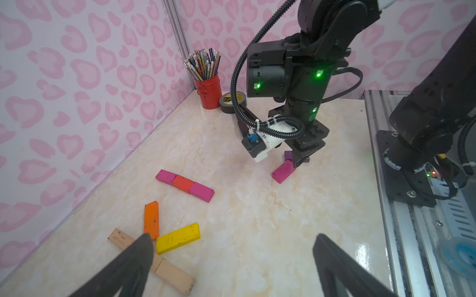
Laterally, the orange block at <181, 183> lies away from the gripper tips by 13.8 cm to the left.
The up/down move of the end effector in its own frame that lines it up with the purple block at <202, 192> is 19.2 cm down.
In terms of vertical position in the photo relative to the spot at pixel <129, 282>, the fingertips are further up.
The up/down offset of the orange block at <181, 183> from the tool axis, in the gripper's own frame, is 19.1 cm down.
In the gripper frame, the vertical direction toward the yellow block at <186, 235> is down.
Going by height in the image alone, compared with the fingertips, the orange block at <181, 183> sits higher.
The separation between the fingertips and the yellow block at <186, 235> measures 29.9 cm.
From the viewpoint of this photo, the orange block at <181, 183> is 44.3 cm away.
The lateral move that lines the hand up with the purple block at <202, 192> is 7.6 cm to the left.
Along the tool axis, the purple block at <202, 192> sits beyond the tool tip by 26.0 cm.
